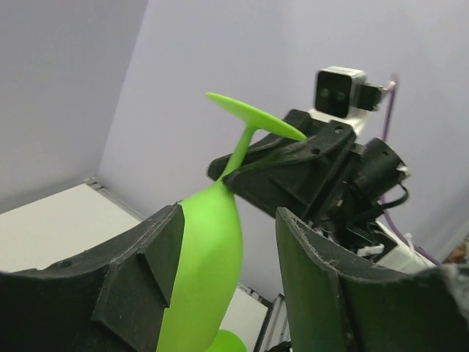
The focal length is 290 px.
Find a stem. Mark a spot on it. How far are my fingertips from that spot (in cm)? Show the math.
Where the fingertips would meet: pixel (228, 210), depth: about 15.0 cm
Stem: pixel (235, 161), depth: about 20.4 cm
Forward = object depth - fingertip depth = 20.4 - 15.0 = 5.4 cm
Right of the fingertips: about 0.3 cm
Down from the fingertips: about -2.8 cm
Total distance = sqrt(forward^2 + right^2 + down^2) = sqrt(5.4^2 + 0.3^2 + (-2.8)^2) = 6.1 cm
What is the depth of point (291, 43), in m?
0.71
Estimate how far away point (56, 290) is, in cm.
4.8
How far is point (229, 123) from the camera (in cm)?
81.1
